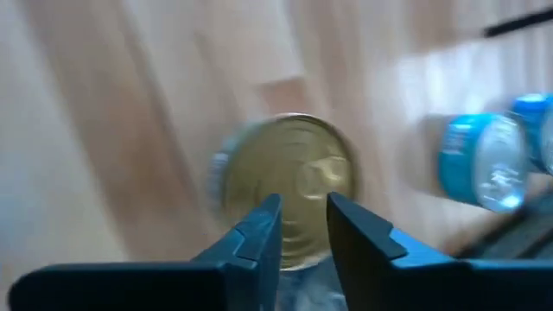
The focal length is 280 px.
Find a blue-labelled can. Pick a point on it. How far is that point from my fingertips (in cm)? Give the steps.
Where the fingertips would meet: at (309, 204), depth ≈ 10.9 cm
Blue-labelled can: at (482, 162), depth ≈ 22.6 cm
Ahead = object depth - fingertip depth = 22.6 - 10.9 = 11.7 cm
Right of the fingertips ≈ 15.2 cm
Down from the fingertips ≈ -1.3 cm
Total distance = √(ahead² + right² + down²) = √(11.7² + 15.2² + (-1.3)²) = 19.2 cm
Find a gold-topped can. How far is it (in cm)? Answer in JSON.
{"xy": [287, 158], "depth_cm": 14.9}
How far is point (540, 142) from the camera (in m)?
0.269
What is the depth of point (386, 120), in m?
0.219
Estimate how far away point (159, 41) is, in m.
0.146
